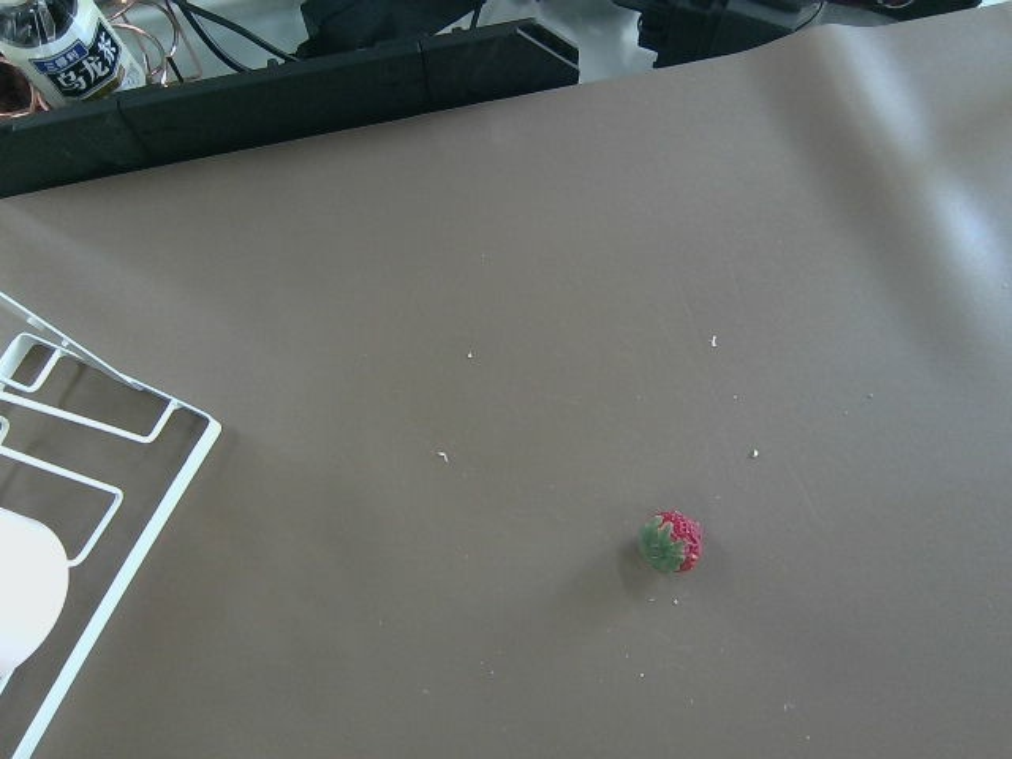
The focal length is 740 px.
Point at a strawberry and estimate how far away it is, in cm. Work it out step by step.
Location: (672, 536)
Opposite edges: (639, 541), (701, 541)
Size in pixels = 701 − 639 = 62 px
Real size ≈ 3.1 cm
Depth = focal length × real size ÷ size in pixels = 740 × 3.1 ÷ 62 = 37.0 cm
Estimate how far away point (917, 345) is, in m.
0.445
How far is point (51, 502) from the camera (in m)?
0.405
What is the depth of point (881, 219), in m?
0.473
